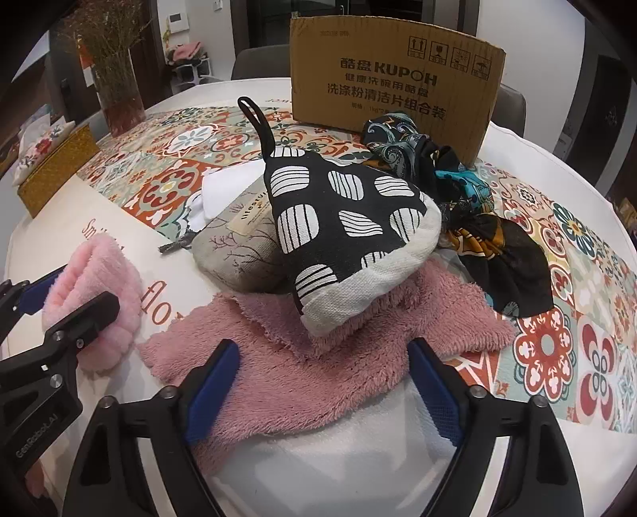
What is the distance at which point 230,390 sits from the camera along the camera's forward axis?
3.95 inches

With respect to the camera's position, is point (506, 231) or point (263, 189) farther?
point (263, 189)

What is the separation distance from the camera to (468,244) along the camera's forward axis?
131 mm

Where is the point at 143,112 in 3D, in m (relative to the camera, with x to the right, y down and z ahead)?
(-0.503, -0.455, 0.434)

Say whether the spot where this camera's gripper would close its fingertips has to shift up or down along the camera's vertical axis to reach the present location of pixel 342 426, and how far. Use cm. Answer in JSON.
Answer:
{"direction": "down", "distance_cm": 3.6}

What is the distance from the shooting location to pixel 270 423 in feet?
0.300

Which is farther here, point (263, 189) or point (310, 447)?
point (263, 189)

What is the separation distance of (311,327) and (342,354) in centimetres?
3.9

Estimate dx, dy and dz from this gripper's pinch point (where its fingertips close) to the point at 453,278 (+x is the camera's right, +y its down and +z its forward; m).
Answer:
(0.081, -0.033, 0.009)

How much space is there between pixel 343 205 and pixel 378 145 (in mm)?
96

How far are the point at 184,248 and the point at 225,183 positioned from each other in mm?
71

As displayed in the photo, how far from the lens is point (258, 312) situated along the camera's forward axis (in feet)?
0.384

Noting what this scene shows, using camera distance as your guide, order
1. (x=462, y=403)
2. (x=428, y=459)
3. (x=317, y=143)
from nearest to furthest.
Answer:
(x=462, y=403) → (x=428, y=459) → (x=317, y=143)

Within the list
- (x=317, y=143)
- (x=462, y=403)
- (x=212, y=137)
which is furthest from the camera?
(x=212, y=137)

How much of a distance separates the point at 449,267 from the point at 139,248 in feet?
0.792

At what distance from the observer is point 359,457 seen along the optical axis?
0.091 m

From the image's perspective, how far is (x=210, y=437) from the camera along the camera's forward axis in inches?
3.30

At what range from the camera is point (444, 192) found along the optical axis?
0.133 metres

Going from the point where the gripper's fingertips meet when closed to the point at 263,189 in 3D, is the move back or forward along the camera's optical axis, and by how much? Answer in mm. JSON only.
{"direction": "forward", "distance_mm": 32}

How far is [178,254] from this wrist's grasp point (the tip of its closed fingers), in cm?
12.3

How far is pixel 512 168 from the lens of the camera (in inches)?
10.03

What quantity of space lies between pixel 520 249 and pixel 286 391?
158mm

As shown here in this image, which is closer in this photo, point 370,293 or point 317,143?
point 370,293

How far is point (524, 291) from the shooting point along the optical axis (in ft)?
0.407

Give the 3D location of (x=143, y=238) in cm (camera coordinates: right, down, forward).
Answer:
(-15.6, -3.1, 17.2)

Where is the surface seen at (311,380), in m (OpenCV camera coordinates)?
(-0.005, 0.049, 0.105)

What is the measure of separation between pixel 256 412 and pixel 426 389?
0.074m
